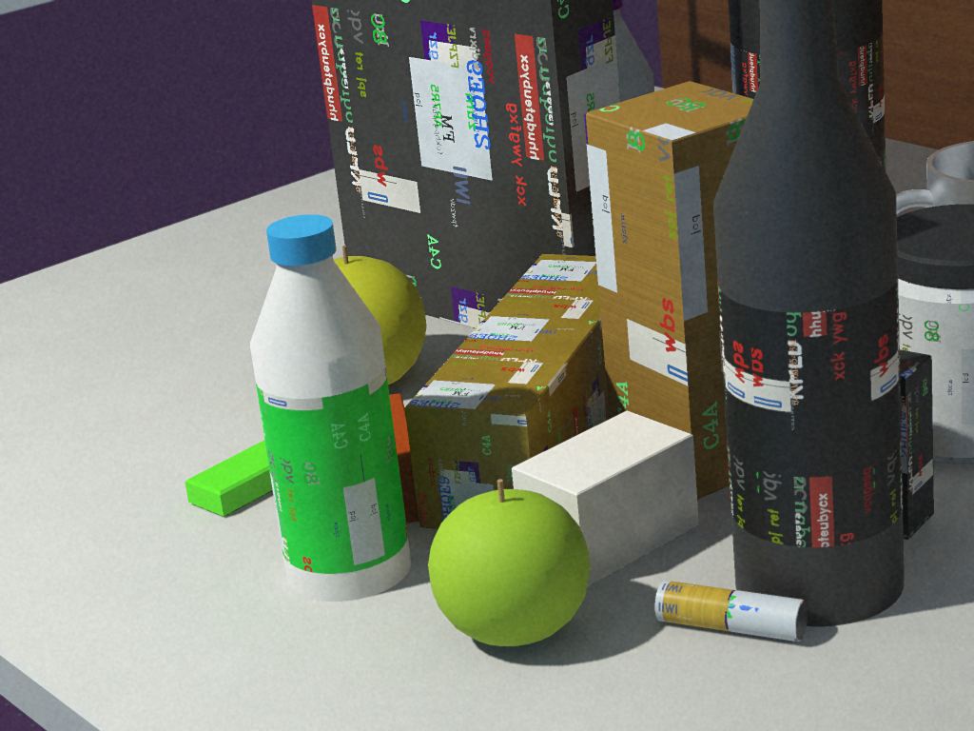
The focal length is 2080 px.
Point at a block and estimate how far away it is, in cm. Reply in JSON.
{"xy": [232, 482], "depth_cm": 107.0}
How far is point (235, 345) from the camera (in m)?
1.275
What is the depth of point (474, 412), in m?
0.995
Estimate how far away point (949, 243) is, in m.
1.019
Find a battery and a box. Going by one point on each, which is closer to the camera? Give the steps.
Battery: pixel (731, 610), depth ≈ 90.8 cm
Box: pixel (511, 387), depth ≈ 101.5 cm
Comparison: 90.8 < 101.5
Answer: battery
